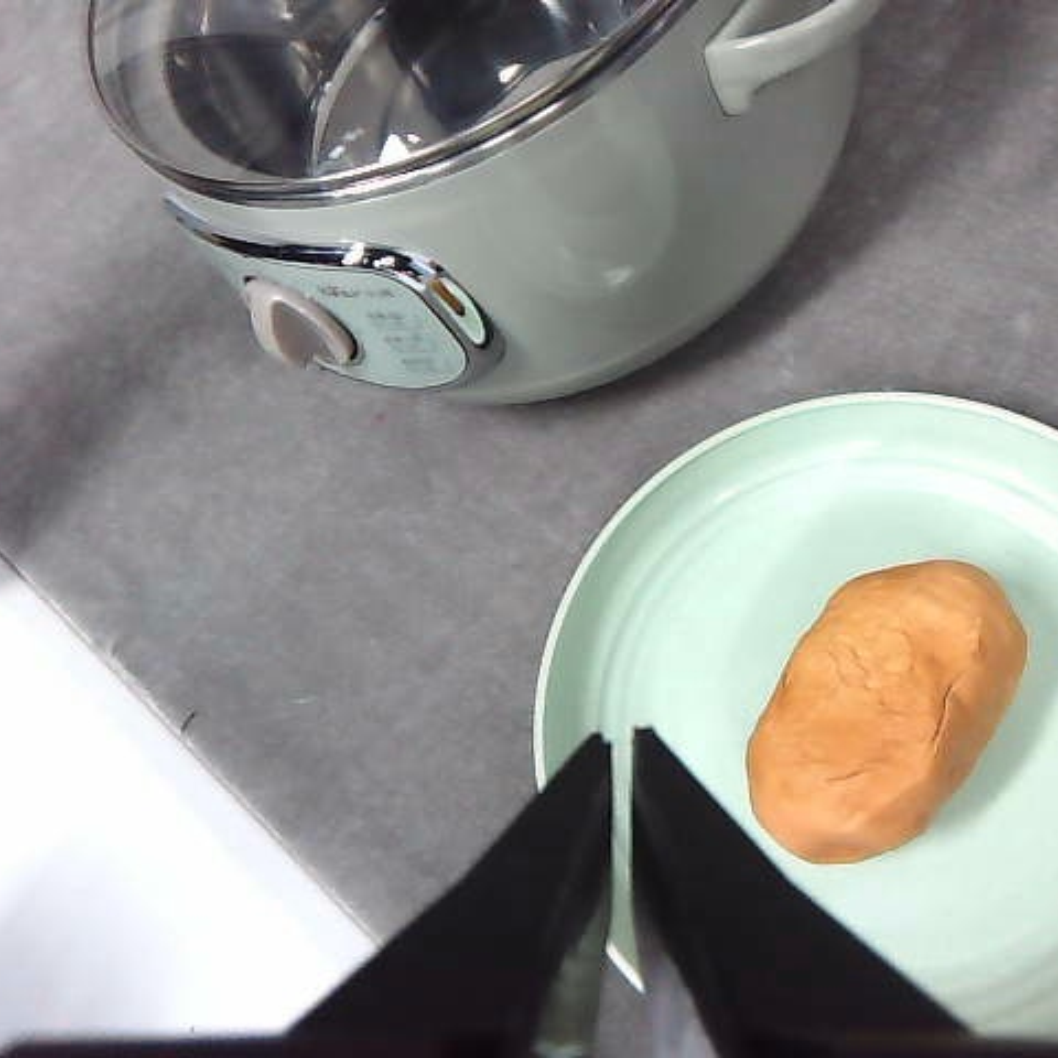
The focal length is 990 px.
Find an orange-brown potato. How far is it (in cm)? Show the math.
Pixel: (895, 688)
Endpoints: (799, 853), (968, 564)
Size in pixels = √((968 − 799)² + (853 − 564)²) = 335 px
Real size ≈ 8.8 cm
Distance from the camera = focal length × real size ÷ size in pixels = 990 × 8.8 ÷ 335 = 26.0 cm
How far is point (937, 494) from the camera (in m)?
0.319
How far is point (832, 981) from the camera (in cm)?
7.2
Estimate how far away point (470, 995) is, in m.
0.071
